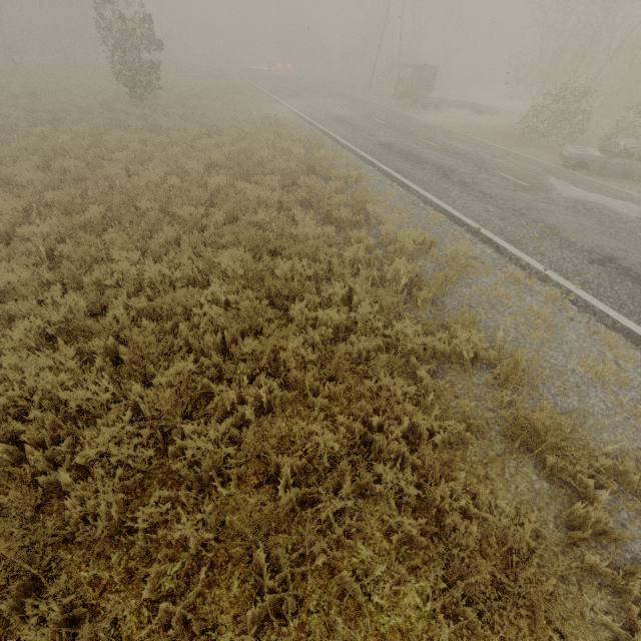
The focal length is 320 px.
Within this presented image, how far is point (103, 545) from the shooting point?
2.92 m

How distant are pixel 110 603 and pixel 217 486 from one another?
45.4 inches

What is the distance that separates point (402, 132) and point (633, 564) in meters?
17.1

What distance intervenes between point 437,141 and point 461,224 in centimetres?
861

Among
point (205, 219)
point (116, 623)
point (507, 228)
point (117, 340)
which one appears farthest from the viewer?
point (507, 228)

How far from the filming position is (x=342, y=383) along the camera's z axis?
4.57 meters

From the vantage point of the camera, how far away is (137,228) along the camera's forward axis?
708cm

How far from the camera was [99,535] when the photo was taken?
2867 millimetres

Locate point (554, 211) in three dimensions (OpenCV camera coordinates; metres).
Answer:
(6.38, -2.96, 8.74)

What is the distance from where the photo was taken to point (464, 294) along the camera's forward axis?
6.03 meters

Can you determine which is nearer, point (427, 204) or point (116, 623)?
point (116, 623)

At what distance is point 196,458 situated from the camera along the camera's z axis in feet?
10.7

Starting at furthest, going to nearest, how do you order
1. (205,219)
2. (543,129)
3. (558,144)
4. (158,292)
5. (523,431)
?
(543,129) > (558,144) > (205,219) > (158,292) > (523,431)

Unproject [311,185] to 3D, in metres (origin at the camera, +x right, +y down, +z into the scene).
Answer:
(-0.22, -3.54, 8.42)

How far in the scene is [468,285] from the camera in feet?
20.6

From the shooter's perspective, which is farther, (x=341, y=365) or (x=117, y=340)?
(x=117, y=340)

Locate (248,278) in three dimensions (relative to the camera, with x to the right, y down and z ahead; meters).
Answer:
(-1.34, -0.78, 6.02)

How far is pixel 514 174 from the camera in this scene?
36.8 ft

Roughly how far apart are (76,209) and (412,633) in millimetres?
10025

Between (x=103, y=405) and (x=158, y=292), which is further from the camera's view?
(x=158, y=292)

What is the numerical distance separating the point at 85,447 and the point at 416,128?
19.0 meters

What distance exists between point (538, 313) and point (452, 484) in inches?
150
